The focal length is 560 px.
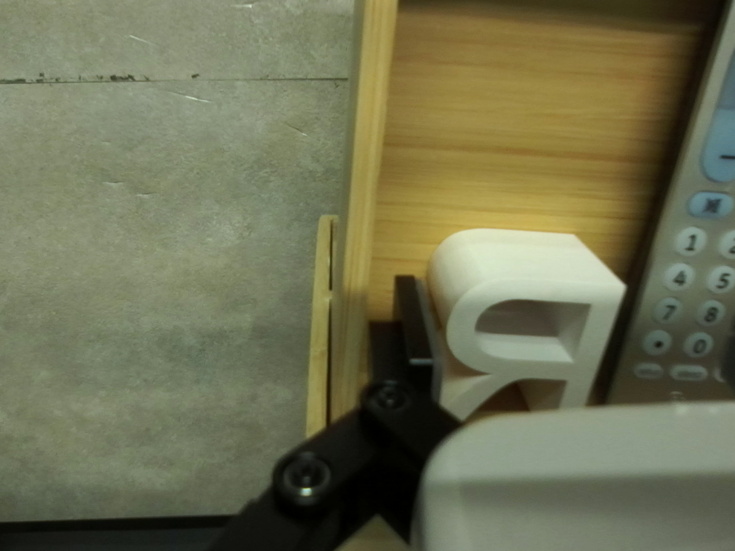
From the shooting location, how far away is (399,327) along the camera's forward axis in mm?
133

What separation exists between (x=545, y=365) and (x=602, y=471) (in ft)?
0.356

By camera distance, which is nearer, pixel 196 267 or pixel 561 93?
pixel 561 93

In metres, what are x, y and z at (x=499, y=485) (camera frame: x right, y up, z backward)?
(0.017, -0.027, -0.072)

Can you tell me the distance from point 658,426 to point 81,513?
431 mm

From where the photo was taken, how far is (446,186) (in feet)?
0.625

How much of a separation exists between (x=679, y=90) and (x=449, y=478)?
161 millimetres

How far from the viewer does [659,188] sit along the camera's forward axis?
0.194 meters

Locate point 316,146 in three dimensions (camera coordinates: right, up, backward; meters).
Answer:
(-0.025, 0.063, -0.271)

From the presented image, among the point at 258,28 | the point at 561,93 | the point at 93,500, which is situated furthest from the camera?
the point at 93,500

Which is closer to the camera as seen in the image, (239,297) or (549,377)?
(549,377)

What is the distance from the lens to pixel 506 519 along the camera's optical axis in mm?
68

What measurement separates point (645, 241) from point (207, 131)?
0.195 meters

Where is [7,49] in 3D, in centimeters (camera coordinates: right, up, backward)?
(-15.9, 10.0, -24.2)

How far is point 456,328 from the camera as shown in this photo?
0.576 feet

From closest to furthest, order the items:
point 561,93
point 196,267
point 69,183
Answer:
1. point 561,93
2. point 69,183
3. point 196,267

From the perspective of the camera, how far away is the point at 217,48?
0.810 feet

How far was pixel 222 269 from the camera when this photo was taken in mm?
303

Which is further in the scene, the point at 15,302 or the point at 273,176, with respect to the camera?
the point at 15,302

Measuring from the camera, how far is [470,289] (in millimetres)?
170

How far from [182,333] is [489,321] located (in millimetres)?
204

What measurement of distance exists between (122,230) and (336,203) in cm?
11.3

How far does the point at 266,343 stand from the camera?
0.330m
